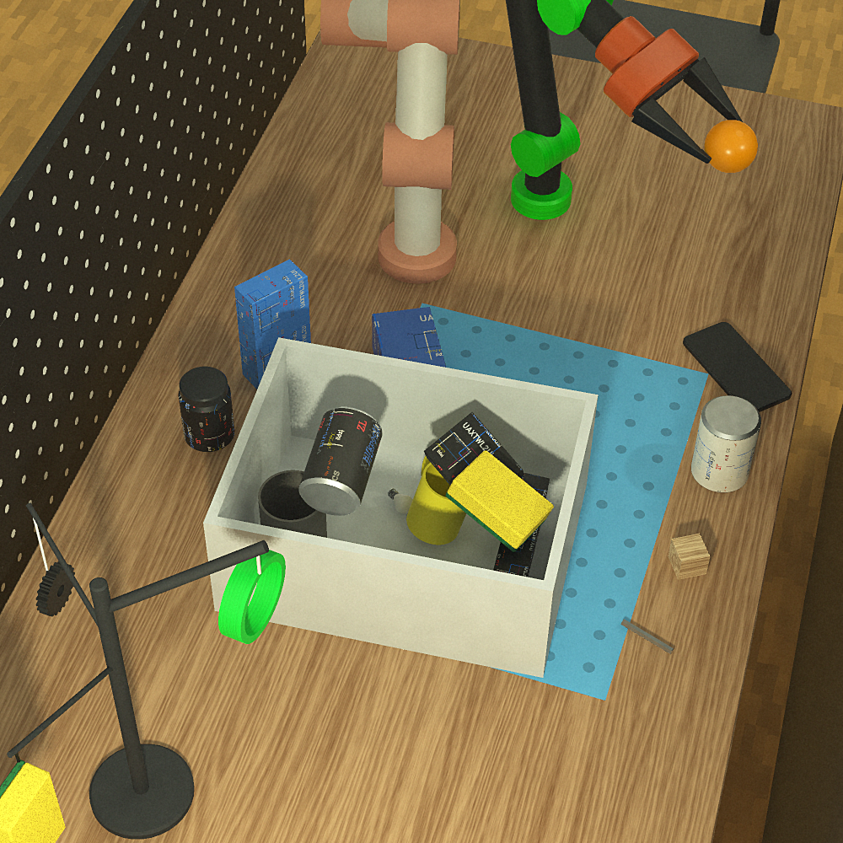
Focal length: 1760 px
**Question:** Now determine: the surface at (810,386) or the jar at (206,409), which is farther from the camera?
**Answer:** the surface at (810,386)

**Question:** 100 centimetres — is the box at (271,315) closer than that to the camera? (yes/no)
**Answer:** no

**Question:** What's the depth to the phone at (737,366)?
**Answer:** around 237 centimetres

**Question:** What's the length of the vector from the box at (271,315) to the phone at (737,366)?
**Answer:** around 63 centimetres

